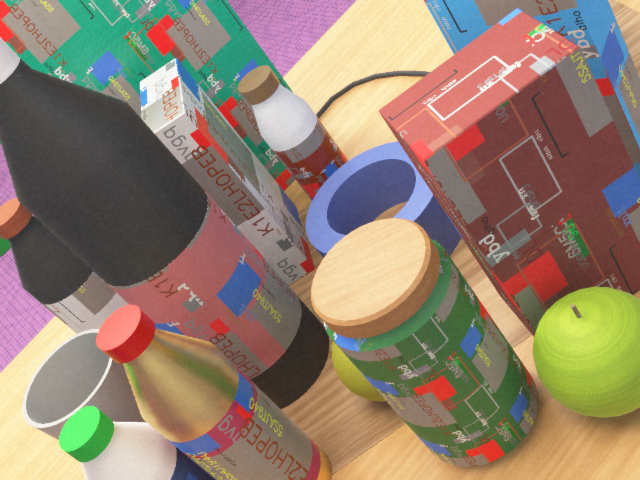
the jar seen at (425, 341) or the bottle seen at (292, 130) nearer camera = jar
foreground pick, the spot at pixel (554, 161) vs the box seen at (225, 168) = spot at pixel (554, 161)
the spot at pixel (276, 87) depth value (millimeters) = 687
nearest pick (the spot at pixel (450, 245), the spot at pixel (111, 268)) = spot at pixel (111, 268)
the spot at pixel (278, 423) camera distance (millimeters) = 544
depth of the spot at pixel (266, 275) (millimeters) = 612
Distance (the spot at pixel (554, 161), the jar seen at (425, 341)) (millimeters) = 120
